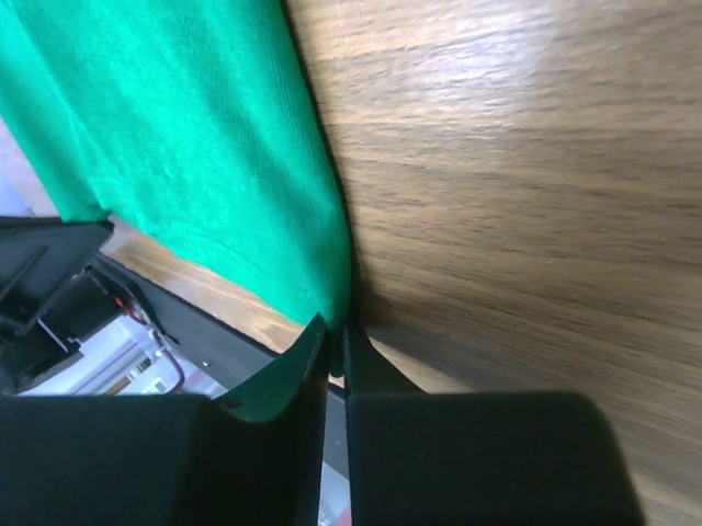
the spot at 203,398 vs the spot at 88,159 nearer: the spot at 203,398
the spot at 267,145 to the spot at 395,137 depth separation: 3.0 cm
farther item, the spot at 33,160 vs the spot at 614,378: the spot at 33,160
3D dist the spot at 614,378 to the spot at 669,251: 3.4 cm
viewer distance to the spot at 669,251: 6.4 cm
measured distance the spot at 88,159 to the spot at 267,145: 16.7 cm
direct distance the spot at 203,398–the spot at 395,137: 6.4 cm
